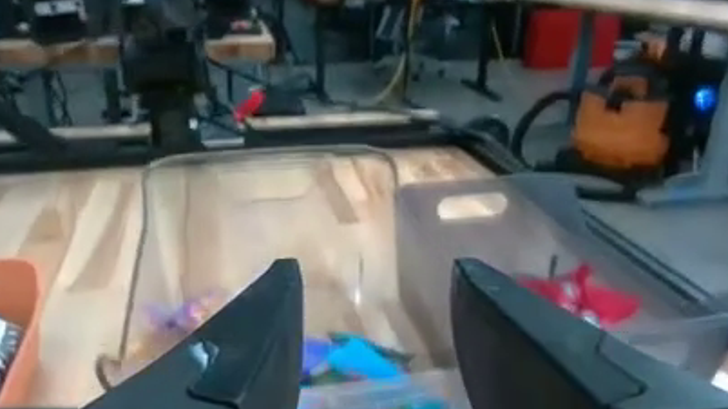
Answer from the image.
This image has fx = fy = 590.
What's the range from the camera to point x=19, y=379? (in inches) 11.9
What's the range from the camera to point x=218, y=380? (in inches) 2.5
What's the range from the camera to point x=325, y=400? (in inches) 11.4
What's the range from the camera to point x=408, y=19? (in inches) 163.8
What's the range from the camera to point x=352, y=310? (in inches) 16.9
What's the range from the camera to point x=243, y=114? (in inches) 29.4
